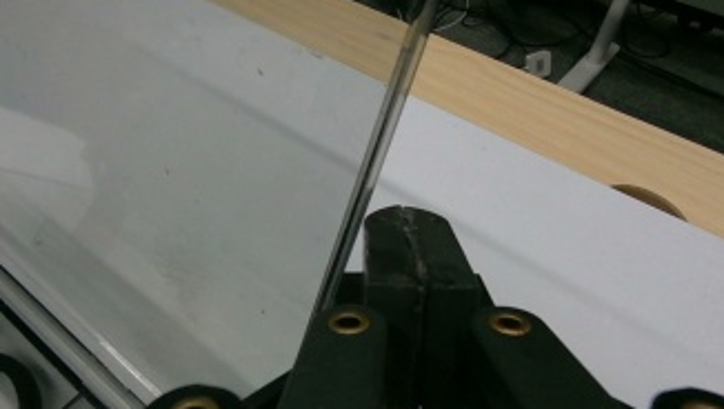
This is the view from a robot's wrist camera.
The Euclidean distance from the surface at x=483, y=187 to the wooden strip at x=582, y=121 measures 11.6 cm.
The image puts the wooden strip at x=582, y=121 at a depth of 29.7 cm.
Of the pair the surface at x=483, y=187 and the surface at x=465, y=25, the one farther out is the surface at x=465, y=25.
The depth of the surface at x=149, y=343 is 16.7 cm.
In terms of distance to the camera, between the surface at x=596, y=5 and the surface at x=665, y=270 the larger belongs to the surface at x=596, y=5.
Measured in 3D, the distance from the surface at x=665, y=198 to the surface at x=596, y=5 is 173.0 cm.
